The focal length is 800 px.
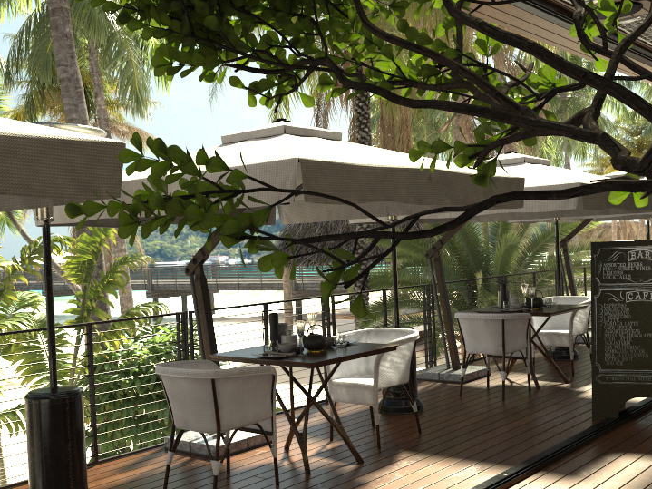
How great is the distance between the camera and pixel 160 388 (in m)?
11.5

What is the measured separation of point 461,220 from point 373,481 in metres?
4.42

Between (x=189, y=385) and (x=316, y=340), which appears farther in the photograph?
(x=316, y=340)

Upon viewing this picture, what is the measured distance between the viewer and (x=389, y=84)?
1038 mm

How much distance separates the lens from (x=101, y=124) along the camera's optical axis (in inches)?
973

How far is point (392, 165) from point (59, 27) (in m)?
9.68

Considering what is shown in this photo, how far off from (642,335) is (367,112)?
972cm

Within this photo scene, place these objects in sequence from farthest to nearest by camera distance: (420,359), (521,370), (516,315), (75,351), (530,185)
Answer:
(420,359), (75,351), (521,370), (516,315), (530,185)

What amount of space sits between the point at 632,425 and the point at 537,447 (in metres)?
1.00

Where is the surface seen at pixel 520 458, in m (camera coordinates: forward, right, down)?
(5.26, 1.28, 1.41)

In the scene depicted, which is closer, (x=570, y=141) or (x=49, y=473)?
(x=49, y=473)

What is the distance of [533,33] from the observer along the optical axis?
6.06 meters

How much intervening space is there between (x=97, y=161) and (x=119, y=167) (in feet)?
0.31

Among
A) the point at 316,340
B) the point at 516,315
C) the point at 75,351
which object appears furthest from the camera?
the point at 75,351

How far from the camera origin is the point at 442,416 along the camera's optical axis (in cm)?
663

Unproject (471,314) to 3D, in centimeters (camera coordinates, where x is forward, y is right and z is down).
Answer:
(730, 132, 64)

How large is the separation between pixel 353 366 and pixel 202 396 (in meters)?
1.89

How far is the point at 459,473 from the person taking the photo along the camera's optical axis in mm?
4984

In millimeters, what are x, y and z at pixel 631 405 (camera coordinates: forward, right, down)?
(6597, 2514, 1328)

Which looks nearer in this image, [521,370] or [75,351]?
[521,370]

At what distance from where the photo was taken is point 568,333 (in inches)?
328

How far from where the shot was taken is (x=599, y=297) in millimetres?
6463

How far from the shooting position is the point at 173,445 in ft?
15.7
